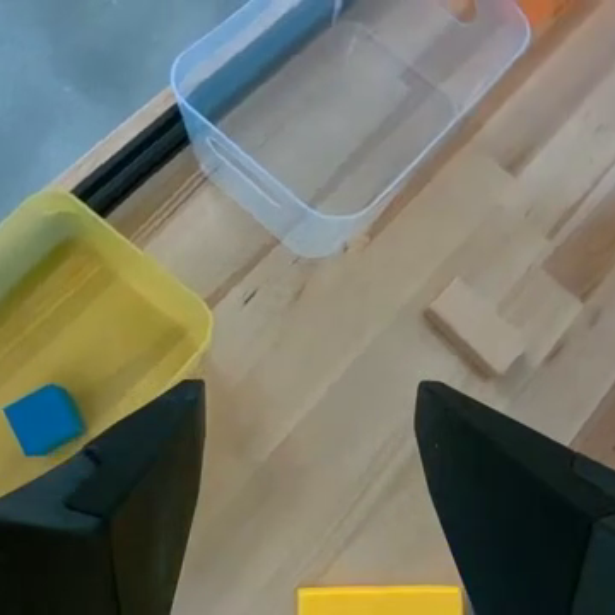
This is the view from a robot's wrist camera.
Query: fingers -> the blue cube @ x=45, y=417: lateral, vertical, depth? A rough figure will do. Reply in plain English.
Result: 13 cm left, 10 cm down and 16 cm forward, relative to the hand.
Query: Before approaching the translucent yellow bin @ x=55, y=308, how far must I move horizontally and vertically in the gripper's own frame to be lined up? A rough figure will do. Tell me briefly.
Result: Shift 15 cm left and 6 cm down.
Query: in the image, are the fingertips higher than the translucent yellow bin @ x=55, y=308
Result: No.
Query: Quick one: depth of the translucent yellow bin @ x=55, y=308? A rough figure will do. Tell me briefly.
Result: It's 35 cm away.
